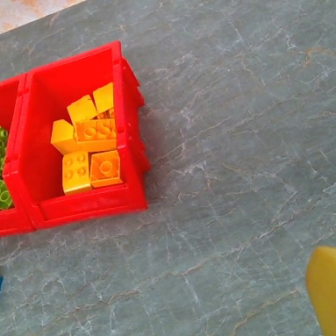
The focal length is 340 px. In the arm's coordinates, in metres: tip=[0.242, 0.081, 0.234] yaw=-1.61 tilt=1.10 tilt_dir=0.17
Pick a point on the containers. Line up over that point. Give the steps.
Containers: at (78, 206)
Spot straight below the gripper: (247, 331)
Gap right in the image ~ -0.133 m
Gap up in the image ~ 0.108 m
Image right, in the arm's axes = (cos(yaw), sin(yaw)) = (cos(-1.61), sin(-1.61)) = (-0.039, -0.999)
Image up, in the arm's axes = (-sin(yaw), cos(yaw)) = (0.999, -0.039)
Move = gap right * image right + gap up * image up = -0.133 * (-0.039, -0.999) + 0.108 * (0.999, -0.039) = (0.113, 0.129) m
Target = tip + move = (0.242, 0.081) + (0.113, 0.129) = (0.355, 0.210) m
Distance to move = sqrt(0.113**2 + 0.129**2) = 0.171 m
Lined up before the move (within 0.02 m)? 0.171 >= 0.02, so no
